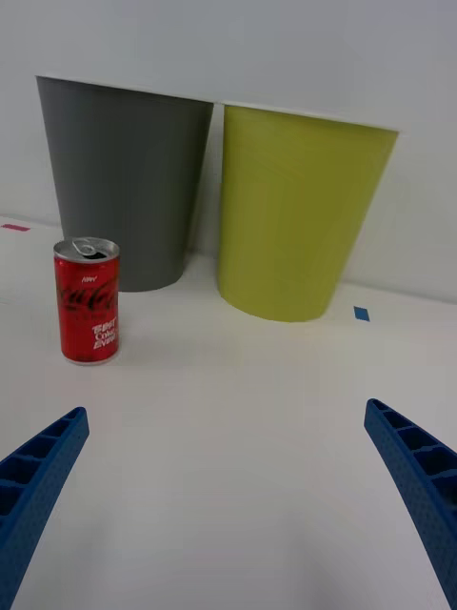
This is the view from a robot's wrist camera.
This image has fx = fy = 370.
Prompt: How far are the light green bin located at (296, 219) and the can located at (87, 300) from each other? Answer in a sentence.
Response: The distance from the light green bin located at (296, 219) to the can is 22.7 centimeters.

Prompt: Looking at this picture, how long is the can? Answer in a sentence.
Response: Measured along its longest side, the can is about 11.1 centimeters.

Prompt: Give me the width of the can, please. Answer in a sentence.
Response: To grasp the can, the gripper must open about 4.8 centimeters.

Prompt: Before I do anything, I need to know how wide the light green bin located at (296, 219) is. Answer in a sentence.
Response: The span of the light green bin located at (296, 219) from edge to edge is 16.3 centimeters.

Prompt: Of the can and the gray bin located at (124, 180), which has the smaller depth? Answer in a sentence.
Response: Of the gray bin located at (124, 180) and the can, the one nearer the lens is the can.

Prompt: Find the depth of the light green bin located at (296, 219). Answer in a sentence.
Response: Measured from the camera, the light green bin located at (296, 219) is 39.7 centimeters away.

